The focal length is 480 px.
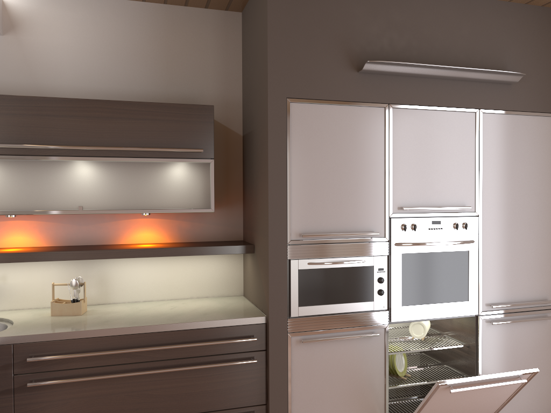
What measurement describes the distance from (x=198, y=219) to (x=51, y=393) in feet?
4.00

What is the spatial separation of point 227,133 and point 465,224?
5.04ft

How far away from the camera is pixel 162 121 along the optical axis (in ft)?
8.47

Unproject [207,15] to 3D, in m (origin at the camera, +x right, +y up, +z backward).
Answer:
(-0.42, 1.18, -2.95)

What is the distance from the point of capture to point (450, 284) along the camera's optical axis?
278 centimetres

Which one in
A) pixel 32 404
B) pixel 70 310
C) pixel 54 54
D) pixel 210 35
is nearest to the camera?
pixel 32 404

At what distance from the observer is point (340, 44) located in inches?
101

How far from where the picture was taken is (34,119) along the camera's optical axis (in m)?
2.40

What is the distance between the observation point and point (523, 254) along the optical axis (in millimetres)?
2939

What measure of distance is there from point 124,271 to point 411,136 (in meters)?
1.85

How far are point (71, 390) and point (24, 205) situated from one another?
3.07 feet

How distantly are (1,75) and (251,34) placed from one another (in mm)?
1408

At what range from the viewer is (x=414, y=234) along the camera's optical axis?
2.70 metres

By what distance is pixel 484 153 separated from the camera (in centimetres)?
284

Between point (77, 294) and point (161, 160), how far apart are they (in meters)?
0.85

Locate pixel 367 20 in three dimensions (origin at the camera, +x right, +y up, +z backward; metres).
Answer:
(0.50, 1.02, -2.60)

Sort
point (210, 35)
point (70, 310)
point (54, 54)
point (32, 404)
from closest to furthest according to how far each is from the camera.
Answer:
point (32, 404) < point (70, 310) < point (54, 54) < point (210, 35)

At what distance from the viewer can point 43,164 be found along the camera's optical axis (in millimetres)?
2424

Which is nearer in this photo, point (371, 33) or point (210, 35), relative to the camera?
point (371, 33)

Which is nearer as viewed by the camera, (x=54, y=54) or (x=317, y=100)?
(x=317, y=100)

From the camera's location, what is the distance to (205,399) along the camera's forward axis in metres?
2.42

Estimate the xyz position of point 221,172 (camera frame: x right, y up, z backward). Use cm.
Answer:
(-34, 21, -299)
